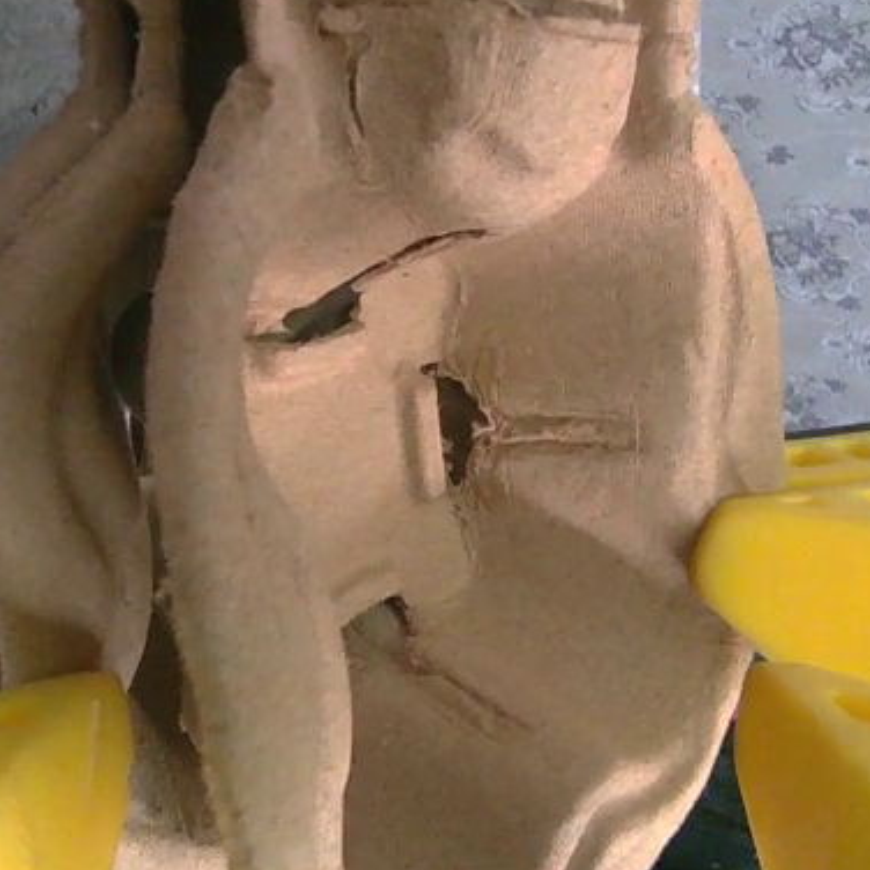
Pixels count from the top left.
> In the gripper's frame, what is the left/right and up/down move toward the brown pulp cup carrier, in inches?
left by 0.7, up by 1.9
